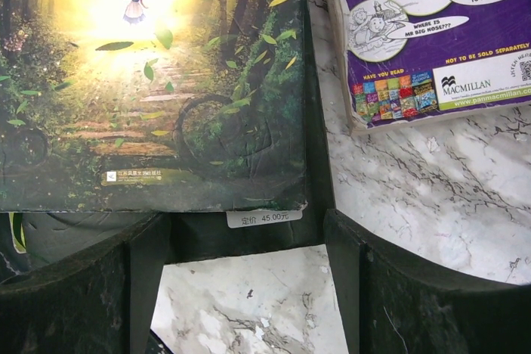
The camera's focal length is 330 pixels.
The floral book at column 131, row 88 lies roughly 73 mm from the fingertips.
